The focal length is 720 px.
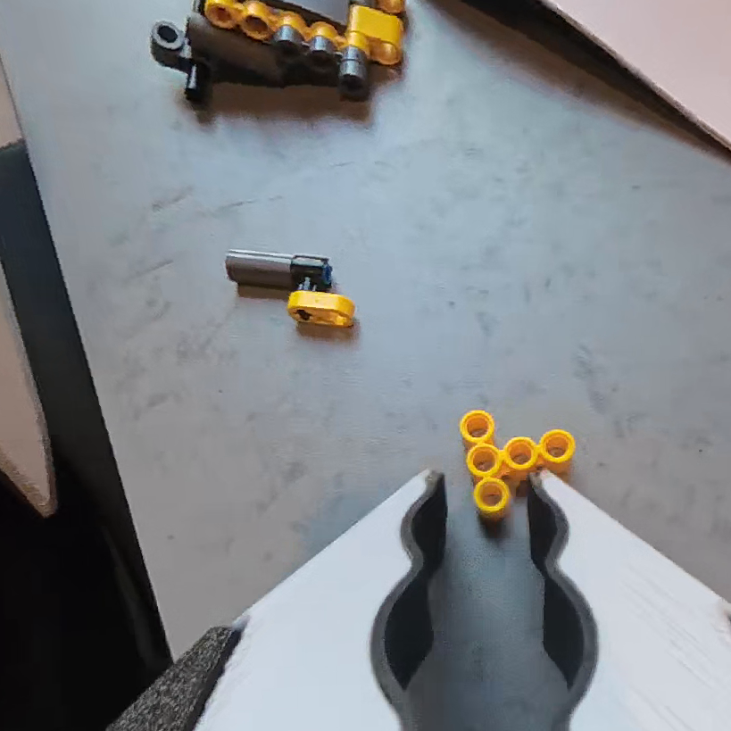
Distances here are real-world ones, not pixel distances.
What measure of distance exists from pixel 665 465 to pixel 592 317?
4.1 centimetres

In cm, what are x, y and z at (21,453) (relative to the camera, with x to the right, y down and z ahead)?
(-7.1, 2.2, 16.9)

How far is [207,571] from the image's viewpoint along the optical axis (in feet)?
0.529

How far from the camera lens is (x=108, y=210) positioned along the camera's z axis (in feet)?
0.701

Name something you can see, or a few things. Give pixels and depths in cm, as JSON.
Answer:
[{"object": "yellow link", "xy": [325, 310], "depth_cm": 17.9}, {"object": "grey table", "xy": [564, 271], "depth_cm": 18.1}]

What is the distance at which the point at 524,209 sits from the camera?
0.192 meters

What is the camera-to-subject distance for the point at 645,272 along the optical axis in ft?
0.580

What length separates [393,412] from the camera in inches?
6.75

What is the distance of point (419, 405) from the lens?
0.171m

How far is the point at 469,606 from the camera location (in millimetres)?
146

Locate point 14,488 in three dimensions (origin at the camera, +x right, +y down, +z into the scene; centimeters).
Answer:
(-7.4, 2.9, 16.8)

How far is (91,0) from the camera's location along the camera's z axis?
24.9 centimetres
